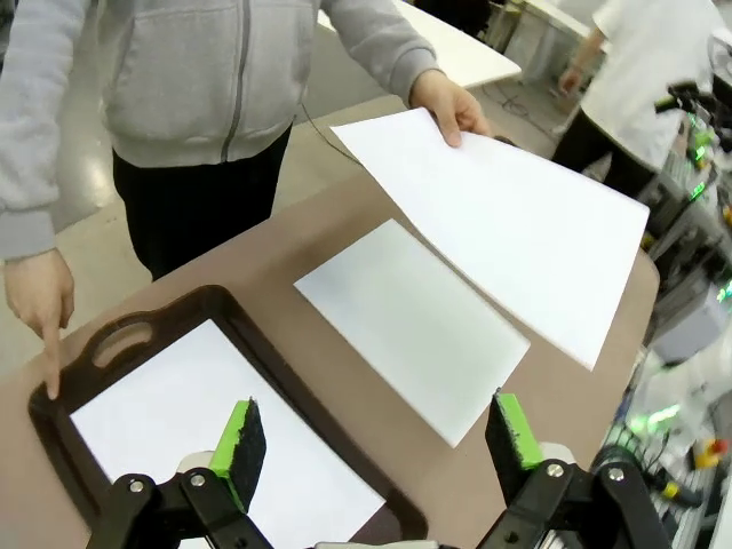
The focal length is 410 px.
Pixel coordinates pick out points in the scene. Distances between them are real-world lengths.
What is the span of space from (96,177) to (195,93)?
1.53 m

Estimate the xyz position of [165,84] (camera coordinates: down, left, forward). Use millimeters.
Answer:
(-248, 254, 444)

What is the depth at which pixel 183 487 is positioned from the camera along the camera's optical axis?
3.49 inches

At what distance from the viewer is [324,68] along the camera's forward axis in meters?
2.33

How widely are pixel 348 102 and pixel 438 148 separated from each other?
2.20 metres

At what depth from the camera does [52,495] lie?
30.4 centimetres

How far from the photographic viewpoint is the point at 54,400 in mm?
354

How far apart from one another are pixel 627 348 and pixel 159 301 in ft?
2.53

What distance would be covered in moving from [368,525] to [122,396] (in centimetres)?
30.4

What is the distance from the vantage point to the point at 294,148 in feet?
6.78

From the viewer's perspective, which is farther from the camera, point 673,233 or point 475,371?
point 673,233

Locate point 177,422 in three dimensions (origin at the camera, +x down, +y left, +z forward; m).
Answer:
(0.155, 0.201, 0.396)

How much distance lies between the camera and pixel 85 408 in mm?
367

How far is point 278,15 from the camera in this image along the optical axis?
0.47m

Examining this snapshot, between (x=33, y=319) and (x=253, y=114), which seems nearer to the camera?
(x=33, y=319)

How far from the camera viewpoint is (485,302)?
2.019 feet

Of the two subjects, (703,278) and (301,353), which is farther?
(703,278)
